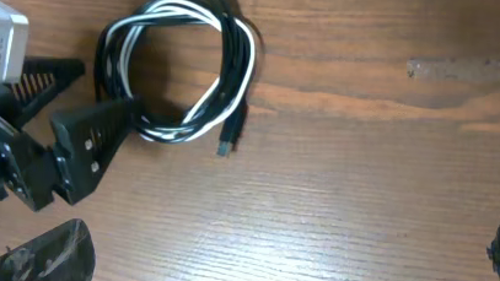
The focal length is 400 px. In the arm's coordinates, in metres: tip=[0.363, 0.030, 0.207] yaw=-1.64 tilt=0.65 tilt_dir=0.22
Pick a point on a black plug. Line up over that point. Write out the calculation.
Black plug: pixel (235, 122)
Spot straight below the gripper: (345, 216)
Offset right in the image ≈ -0.086 m
Offset up in the image ≈ 0.074 m
Image right, in the arm's axes = (cos(yaw), sin(yaw)) = (cos(-1.64), sin(-1.64)) = (-0.069, -0.998)
Image up, in the arm's axes = (-sin(yaw), cos(yaw)) = (0.998, -0.069)
Move = offset right × image right + offset up × image up = -0.086 × (-0.069, -0.998) + 0.074 × (0.998, -0.069) = (0.080, 0.081) m
Goal = tip + move = (0.363, 0.030) + (0.080, 0.081) = (0.443, 0.111) m
Length of the move = √(0.080² + 0.081²) = 0.114 m
Already lined up (within 0.02 m)? 0.114 ≥ 0.02, so no
